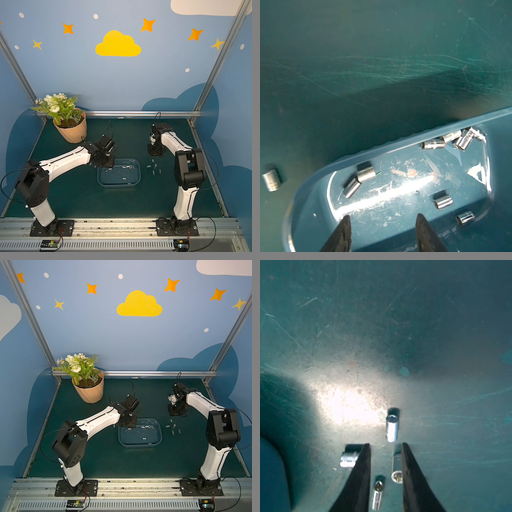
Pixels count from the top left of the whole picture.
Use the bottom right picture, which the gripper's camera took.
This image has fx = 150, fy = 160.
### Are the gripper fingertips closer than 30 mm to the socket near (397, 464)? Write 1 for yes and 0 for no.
0

